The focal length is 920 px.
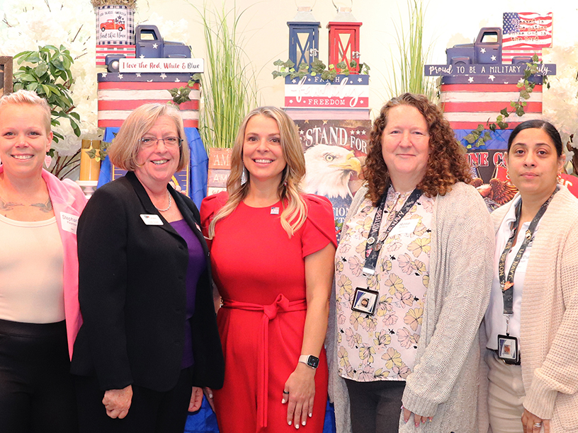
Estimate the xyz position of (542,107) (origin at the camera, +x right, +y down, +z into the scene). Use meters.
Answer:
(0.94, -0.40, 3.44)

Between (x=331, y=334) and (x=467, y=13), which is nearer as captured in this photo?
(x=331, y=334)

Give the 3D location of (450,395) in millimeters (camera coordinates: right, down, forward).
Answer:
(435, 485, 2461)

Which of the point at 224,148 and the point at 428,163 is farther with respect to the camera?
the point at 224,148

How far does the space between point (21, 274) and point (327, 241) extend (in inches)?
34.9

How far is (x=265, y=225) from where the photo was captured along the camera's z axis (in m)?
2.69

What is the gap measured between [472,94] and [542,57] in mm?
464

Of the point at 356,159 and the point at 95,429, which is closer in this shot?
the point at 95,429

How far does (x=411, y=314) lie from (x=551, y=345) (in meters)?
0.37

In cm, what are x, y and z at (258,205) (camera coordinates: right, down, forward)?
(-9, -3, 274)

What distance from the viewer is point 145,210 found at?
8.52 ft

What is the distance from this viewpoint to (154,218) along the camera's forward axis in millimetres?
2582

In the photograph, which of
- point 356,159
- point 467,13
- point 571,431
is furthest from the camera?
point 467,13

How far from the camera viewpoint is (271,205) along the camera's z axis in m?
2.73

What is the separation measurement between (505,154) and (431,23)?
4.69ft

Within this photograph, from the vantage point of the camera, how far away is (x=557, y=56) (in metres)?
3.62

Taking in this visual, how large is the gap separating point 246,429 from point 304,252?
56 cm

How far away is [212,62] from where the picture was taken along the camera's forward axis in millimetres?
3908

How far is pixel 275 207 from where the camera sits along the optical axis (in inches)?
107

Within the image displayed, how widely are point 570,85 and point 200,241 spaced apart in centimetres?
173

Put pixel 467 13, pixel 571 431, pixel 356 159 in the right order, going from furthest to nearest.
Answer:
pixel 467 13
pixel 356 159
pixel 571 431

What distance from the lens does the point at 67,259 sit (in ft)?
8.72

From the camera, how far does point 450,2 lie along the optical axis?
14.7ft
